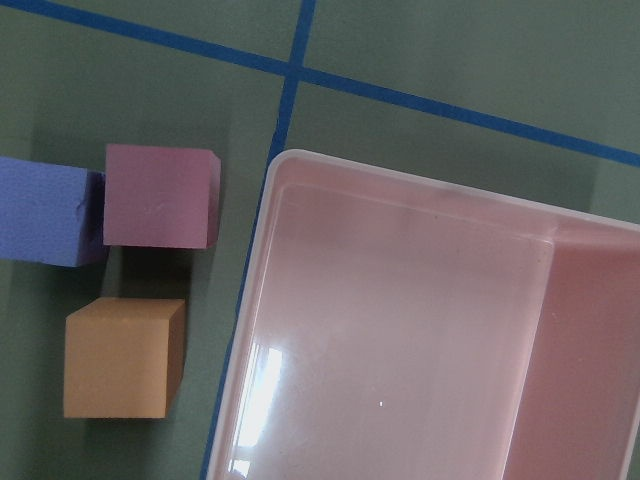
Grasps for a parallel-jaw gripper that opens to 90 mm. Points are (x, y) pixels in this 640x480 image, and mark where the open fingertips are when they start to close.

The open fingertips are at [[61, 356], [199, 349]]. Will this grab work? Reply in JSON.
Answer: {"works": true}

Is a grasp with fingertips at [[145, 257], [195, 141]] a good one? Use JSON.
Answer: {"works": true}

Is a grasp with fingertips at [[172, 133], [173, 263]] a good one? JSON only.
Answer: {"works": true}

